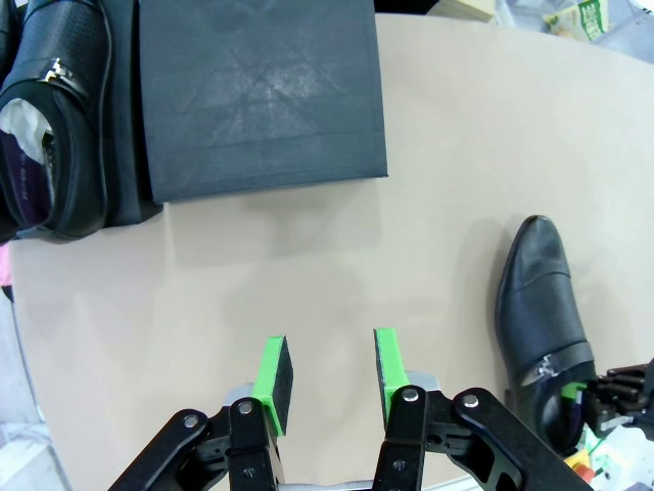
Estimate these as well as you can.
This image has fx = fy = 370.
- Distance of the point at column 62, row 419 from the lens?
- About 0.352 metres.
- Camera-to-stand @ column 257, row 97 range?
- About 0.295 metres.
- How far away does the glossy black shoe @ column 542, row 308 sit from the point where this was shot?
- About 0.359 metres.
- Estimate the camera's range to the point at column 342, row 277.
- About 0.388 metres.
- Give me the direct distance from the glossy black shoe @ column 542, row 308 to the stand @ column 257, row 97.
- About 0.359 metres.
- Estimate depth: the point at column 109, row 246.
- About 0.359 metres.
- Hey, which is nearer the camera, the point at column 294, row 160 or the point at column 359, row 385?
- The point at column 294, row 160.
